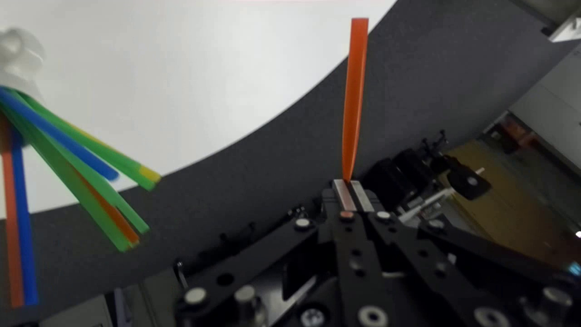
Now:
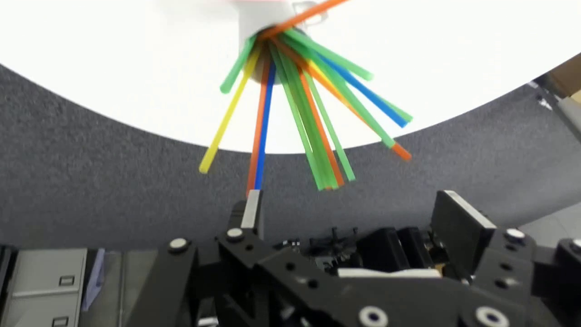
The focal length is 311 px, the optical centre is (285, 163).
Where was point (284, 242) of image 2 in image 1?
[289, 212]
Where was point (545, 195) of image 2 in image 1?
[522, 70]
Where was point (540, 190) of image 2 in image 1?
[515, 68]
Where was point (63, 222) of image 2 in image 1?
[63, 282]
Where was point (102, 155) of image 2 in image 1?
[61, 211]
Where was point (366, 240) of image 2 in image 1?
[367, 180]
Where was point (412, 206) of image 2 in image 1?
[396, 133]
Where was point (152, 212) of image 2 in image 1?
[145, 240]
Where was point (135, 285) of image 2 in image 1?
[162, 309]
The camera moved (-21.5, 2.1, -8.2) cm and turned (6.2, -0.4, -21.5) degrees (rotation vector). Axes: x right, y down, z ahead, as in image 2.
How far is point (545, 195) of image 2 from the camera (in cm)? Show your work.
Match in image 1: (522, 70)
Lens distortion: small
Corrected for the turn = (522, 70) rotated by (-6.2, 0.4, 21.5) degrees = (534, 197)
Disparity in x = 534 - 545 = -11 px
Pixels from centre = 534 - 285 = 249 px
Depth = (focal length * move right - pixels from centre * move ahead) / disparity = (311 * (-21.5) - 249 * (-8.2)) / (-11) = (-6686.5 - (-2041.8)) / (-11) = -4644.7 / (-11) = 422.2 cm
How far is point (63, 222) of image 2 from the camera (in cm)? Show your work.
Match in image 1: (63, 282)
Lens distortion: small
Corrected for the turn = (63, 282) rotated by (-6.2, 0.4, 21.5) degrees = (24, 227)
Disparity in x = 24 - 63 = -39 px
Pixels from centre = 24 - 285 = -261 px
Depth = (focal length * move right - pixels from centre * move ahead) / disparity = (311 * (-21.5) - (-261) * (-8.2)) / (-39) = (-6686.5 - 2140.2) / (-39) = -8826.7 / (-39) = 226.3 cm
